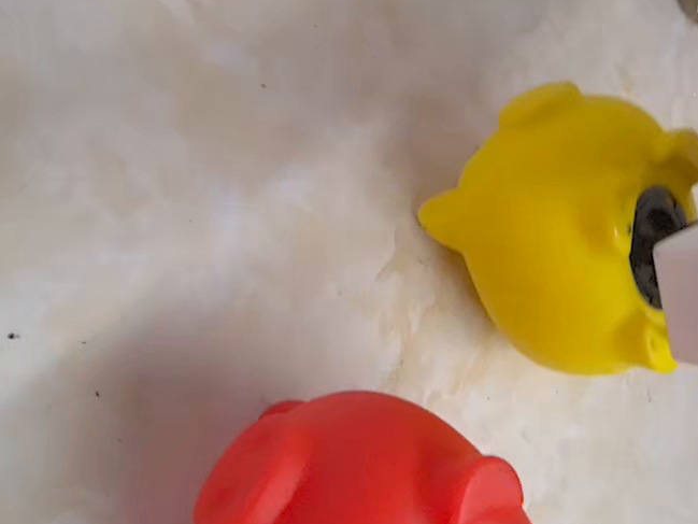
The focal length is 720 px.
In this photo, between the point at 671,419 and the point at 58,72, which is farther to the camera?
the point at 671,419

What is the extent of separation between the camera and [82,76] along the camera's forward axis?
283 mm

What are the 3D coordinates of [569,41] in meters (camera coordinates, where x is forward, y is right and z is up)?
(0.421, 0.135, 0.126)

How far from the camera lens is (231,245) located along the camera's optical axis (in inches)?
11.61

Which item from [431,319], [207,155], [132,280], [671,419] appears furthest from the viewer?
[671,419]

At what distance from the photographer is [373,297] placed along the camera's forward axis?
32.0cm

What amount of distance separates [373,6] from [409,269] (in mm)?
125

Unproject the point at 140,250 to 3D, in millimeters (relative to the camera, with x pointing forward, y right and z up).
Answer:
(279, -75, 5)

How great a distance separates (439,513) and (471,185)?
0.507ft

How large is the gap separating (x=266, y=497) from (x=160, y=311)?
0.100 metres

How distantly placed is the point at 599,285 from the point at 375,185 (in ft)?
0.370

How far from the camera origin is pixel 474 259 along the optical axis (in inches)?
12.43

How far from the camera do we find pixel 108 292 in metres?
0.270

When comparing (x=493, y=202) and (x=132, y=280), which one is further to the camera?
(x=493, y=202)

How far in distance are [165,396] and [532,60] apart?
0.264 metres

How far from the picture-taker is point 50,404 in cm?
25.4

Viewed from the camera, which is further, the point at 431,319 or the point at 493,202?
the point at 431,319

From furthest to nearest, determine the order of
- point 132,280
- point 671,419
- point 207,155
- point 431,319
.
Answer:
point 671,419 → point 431,319 → point 207,155 → point 132,280

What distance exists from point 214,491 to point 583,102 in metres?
0.203

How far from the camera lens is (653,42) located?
0.462 metres

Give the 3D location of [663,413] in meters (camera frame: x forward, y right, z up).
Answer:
(0.390, 0.177, -0.079)

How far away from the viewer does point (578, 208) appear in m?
0.271

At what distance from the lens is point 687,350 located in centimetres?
17.2
